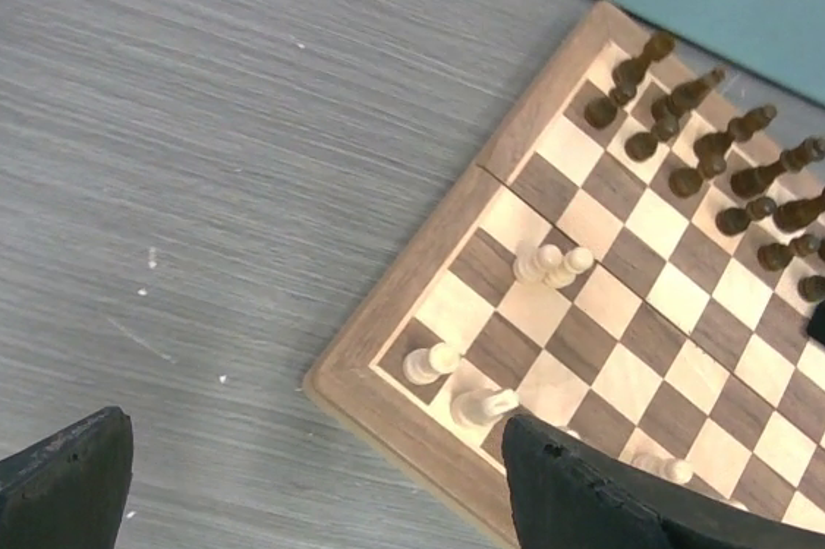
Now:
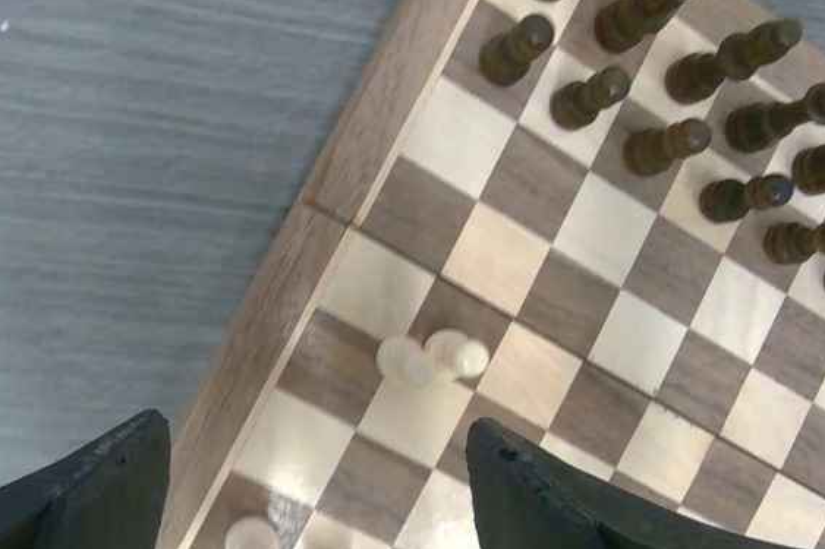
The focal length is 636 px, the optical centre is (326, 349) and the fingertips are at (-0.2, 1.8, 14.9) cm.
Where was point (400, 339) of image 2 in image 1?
[528, 258]
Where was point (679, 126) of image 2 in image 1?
[706, 160]
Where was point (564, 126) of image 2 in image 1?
[633, 158]
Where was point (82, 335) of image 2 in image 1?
[312, 229]
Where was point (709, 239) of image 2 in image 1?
[723, 244]
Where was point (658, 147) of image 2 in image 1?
[693, 174]
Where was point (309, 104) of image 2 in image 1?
[472, 126]
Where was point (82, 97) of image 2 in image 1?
[339, 92]
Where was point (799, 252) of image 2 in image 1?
[781, 259]
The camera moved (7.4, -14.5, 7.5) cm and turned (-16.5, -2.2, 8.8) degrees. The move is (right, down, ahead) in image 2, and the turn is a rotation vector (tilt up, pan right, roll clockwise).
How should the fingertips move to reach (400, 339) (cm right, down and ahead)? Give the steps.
In image 1: (528, 258)
Lens distortion: small
Without the rotation = (528, 258) rotated by (16.5, 2.2, -8.8) degrees = (543, 18)
Shift in y = 18 - 339 = -321 px
Pixels from centre = 18 - 349 = -331 px
Depth = (focal length · move down - pixels from centre · move ahead) / shift = (636 · (-14.5) - (-331) · 7.5) / (-321) = (-9222 - (-2482.5)) / (-321) = -6739.5 / (-321) = 21.0 cm
Right of the camera = (x - centre x) · depth / focal length = (400 - 326) · 21.0 / 636 = 2.4 cm
Down from the camera = (y - centre y) · depth / focal length = (339 - 349) · 21.0 / 636 = -0.3 cm
From the fingertips = (right, down, depth) - fingertips = (2.4, -0.3, 21.0) - (-0.2, 1.8, 14.9) = (2.6, -2.1, 6.1) cm
Would closing now pinch that exact spot? no
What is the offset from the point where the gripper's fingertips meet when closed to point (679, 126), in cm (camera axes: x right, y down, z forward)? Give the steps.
In image 1: (706, 160)
Lens distortion: small
Without the rotation = (706, 160) rotated by (16.5, 2.2, -8.8) degrees = (750, -147)
Shift in y = -147 - 126 = -273 px
Pixels from centre = -147 - 349 = -496 px
Depth = (focal length · move down - pixels from centre · move ahead) / shift = (636 · (-14.5) - (-496) · 7.5) / (-273) = (-9222 - (-3720)) / (-273) = -5502 / (-273) = 20.2 cm
Right of the camera ≈ 11.4 cm
Down from the camera ≈ -7.1 cm
From the fingertips = (right, down, depth) - fingertips = (11.4, -7.1, 20.2) - (-0.2, 1.8, 14.9) = (11.6, -8.9, 5.3) cm
Would closing now pinch that exact spot? no
